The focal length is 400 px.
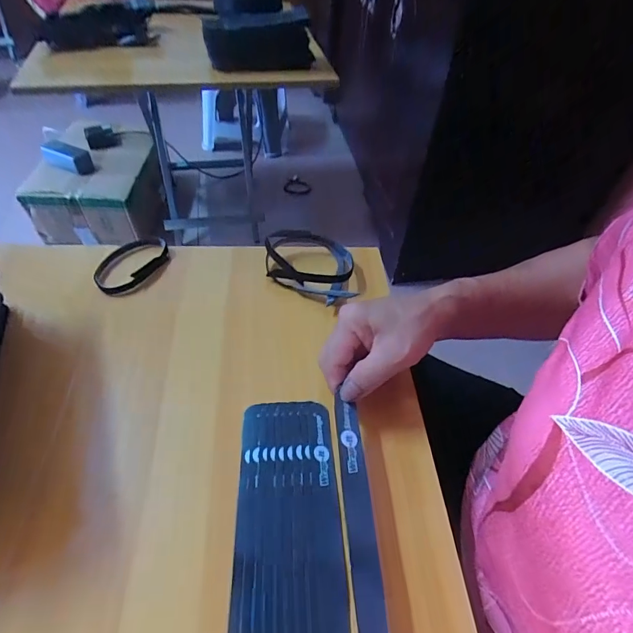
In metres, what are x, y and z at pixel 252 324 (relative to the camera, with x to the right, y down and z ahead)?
(-0.075, 0.009, 0.471)

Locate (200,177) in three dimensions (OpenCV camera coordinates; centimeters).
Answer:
(-41.7, -50.0, 145.0)

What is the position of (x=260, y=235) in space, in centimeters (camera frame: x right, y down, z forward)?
(-17.4, -25.4, 126.1)

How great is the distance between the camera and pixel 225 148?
161.1cm

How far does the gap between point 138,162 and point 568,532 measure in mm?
1464

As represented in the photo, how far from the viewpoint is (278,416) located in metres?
0.330

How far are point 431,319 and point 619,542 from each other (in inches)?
6.58

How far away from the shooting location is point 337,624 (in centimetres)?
25.4

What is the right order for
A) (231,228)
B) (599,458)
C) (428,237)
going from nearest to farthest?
1. (599,458)
2. (428,237)
3. (231,228)

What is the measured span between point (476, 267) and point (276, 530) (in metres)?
1.038

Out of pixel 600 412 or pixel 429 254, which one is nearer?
pixel 600 412

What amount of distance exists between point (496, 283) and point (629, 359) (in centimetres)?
15.5

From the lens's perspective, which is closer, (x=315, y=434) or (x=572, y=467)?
(x=572, y=467)

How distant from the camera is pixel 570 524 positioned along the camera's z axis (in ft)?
0.639

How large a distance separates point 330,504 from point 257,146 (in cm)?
146.3

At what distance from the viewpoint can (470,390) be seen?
1.577 feet

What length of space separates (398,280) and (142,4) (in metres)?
0.953

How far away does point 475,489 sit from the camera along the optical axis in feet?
1.184

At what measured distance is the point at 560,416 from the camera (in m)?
0.217

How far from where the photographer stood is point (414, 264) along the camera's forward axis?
1.096 metres

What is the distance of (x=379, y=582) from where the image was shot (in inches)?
10.75

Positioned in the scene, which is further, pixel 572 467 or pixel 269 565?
pixel 269 565

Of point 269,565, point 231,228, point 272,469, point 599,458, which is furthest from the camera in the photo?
point 231,228
